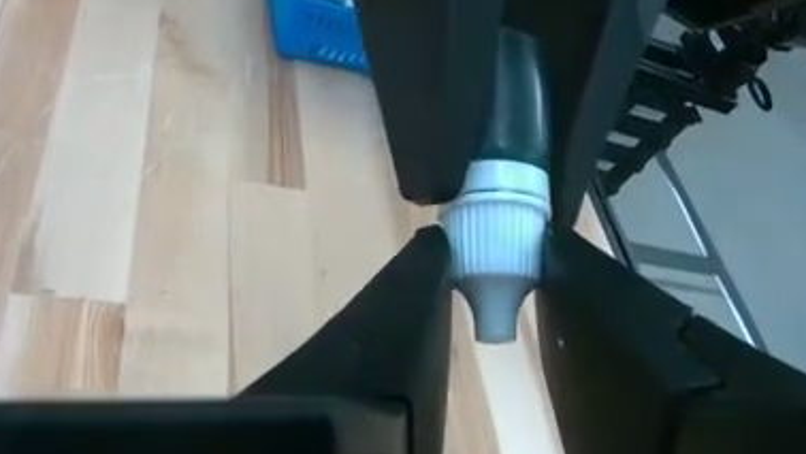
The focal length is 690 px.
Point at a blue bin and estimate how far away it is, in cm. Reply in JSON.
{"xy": [314, 22], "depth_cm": 43.7}
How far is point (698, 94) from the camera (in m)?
0.74
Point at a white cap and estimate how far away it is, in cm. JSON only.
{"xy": [495, 220], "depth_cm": 10.1}
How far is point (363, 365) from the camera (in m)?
0.06
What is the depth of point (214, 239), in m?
0.34
